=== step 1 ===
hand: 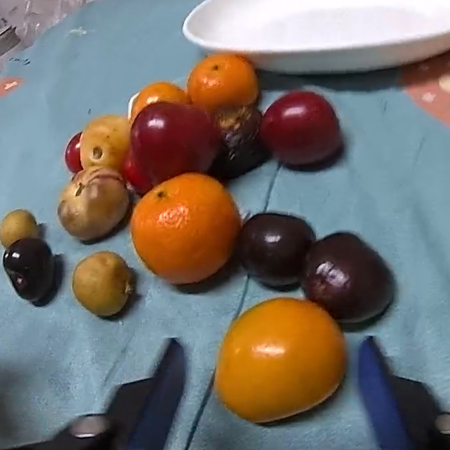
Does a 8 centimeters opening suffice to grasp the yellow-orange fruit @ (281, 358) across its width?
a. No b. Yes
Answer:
b
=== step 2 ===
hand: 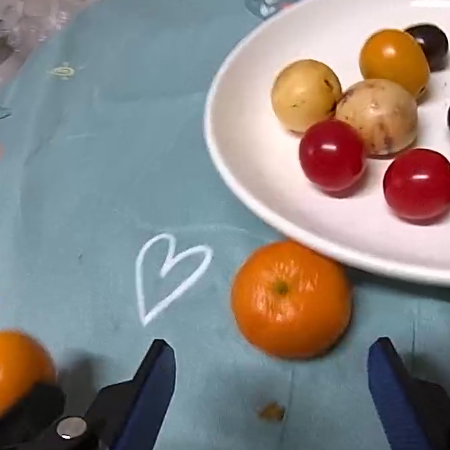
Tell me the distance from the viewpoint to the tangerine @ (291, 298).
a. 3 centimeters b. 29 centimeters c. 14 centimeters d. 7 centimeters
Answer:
c
